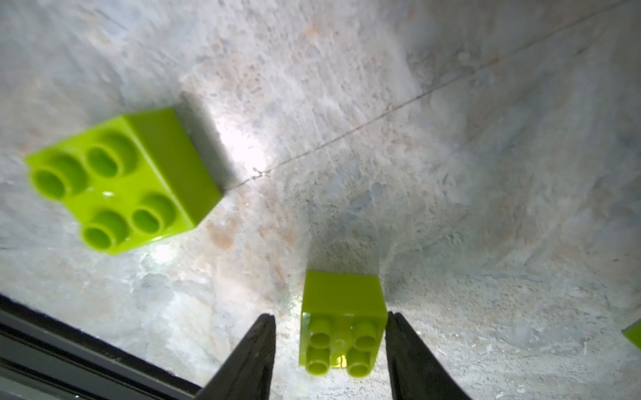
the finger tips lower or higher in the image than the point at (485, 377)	higher
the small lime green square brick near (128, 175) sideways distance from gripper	2 in to the left
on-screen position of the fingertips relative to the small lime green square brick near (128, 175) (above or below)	below
